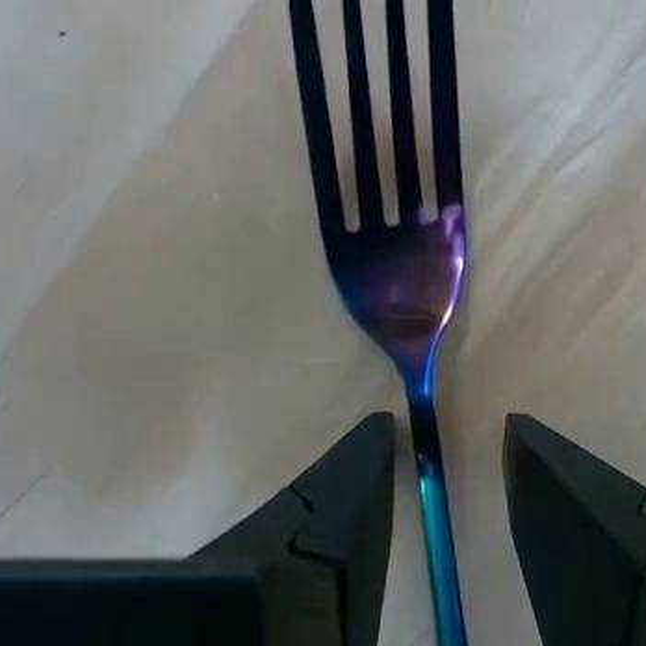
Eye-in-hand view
Before approaching the fork at x=409, y=279, the arm must first move 1 cm to the left and 3 cm up.
